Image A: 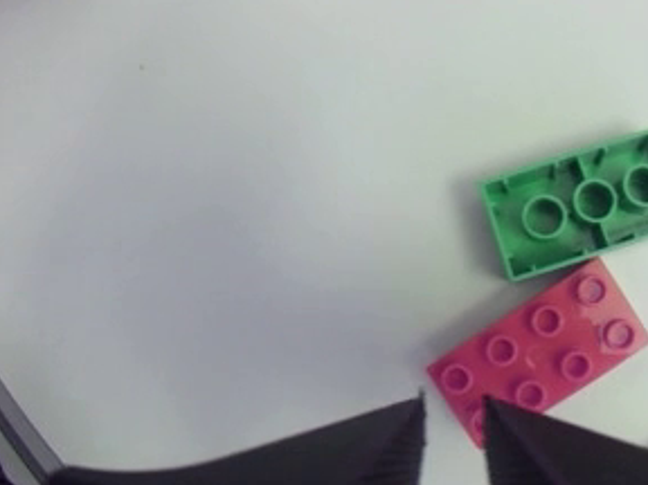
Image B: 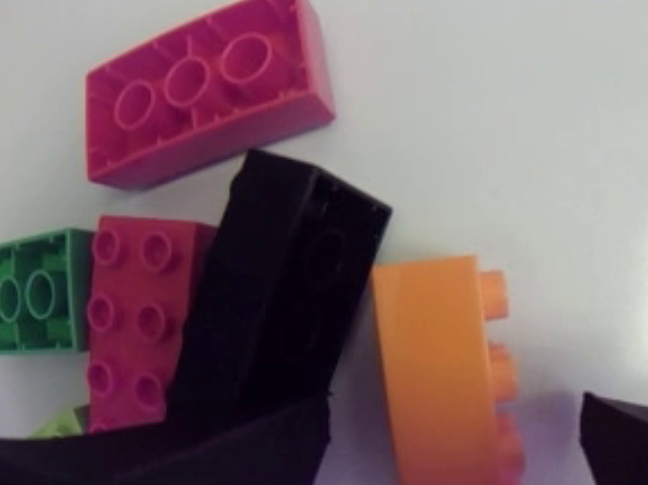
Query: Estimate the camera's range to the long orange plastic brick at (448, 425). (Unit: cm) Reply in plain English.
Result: The long orange plastic brick at (448, 425) has a depth from the camera of 8.4 cm.
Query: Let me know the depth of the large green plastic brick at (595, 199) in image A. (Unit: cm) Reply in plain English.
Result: By my estimate, the large green plastic brick at (595, 199) in image A is 13.7 cm from the camera.
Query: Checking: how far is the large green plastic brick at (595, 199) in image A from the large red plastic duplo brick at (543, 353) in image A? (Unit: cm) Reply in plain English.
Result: The large red plastic duplo brick at (543, 353) in image A lies at a distance from the large green plastic brick at (595, 199) in image A of about 5.0 cm.
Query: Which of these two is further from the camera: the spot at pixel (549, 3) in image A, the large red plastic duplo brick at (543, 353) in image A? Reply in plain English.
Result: Comparing how far the spot at pixel (549, 3) in image A and the large red plastic duplo brick at (543, 353) in image A are from the camera, the farther is the spot at pixel (549, 3) in image A.
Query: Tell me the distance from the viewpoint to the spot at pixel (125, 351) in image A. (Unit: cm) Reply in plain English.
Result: The spot at pixel (125, 351) in image A lies at roughly 22.6 cm from the camera.
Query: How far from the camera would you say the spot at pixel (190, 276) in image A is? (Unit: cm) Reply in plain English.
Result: The estimated depth of the spot at pixel (190, 276) in image A from the camera is 21.2 cm.
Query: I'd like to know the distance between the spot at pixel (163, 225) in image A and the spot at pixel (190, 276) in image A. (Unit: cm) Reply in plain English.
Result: In the real scene, the spot at pixel (163, 225) in image A and the spot at pixel (190, 276) in image A are separated by 2.8 cm, point to point.
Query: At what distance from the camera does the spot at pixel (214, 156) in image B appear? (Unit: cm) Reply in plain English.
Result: Along the camera's viewing axis, the spot at pixel (214, 156) in image B is 12.9 cm out.
